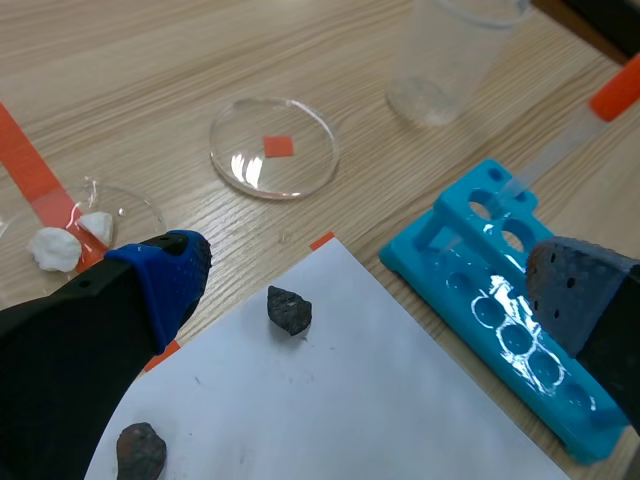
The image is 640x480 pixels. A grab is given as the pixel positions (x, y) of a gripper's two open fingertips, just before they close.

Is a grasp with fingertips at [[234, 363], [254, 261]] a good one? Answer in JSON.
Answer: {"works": false, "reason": "misses"}

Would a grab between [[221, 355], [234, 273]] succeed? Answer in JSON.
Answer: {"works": false, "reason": "misses"}

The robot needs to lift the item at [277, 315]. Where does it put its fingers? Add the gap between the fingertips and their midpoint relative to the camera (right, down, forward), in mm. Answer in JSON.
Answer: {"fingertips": [[274, 355], [296, 284]], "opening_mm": 43, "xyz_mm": [-21, 39, 220]}

